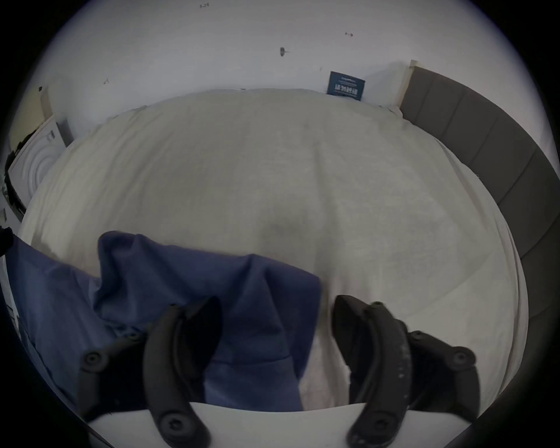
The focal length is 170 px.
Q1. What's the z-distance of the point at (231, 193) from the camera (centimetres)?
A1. 16.4 centimetres

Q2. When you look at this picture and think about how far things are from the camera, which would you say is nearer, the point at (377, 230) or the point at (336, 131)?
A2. the point at (377, 230)

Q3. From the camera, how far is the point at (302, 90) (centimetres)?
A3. 54.4 centimetres

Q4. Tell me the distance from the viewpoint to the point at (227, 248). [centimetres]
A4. 13.1 centimetres

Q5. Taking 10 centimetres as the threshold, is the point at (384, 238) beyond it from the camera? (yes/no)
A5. yes

